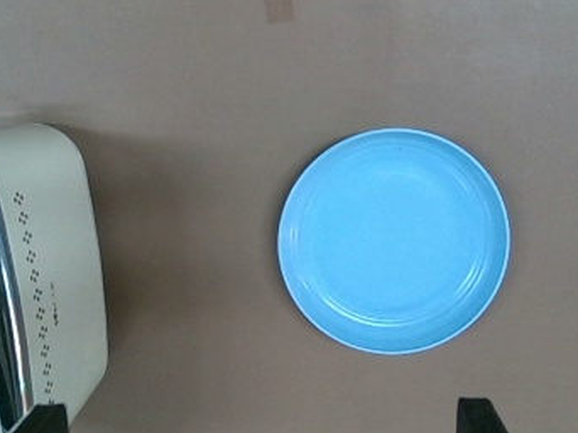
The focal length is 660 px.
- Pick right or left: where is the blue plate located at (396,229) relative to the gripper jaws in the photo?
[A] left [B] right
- B
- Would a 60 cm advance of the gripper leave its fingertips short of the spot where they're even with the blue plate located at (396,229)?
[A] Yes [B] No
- B
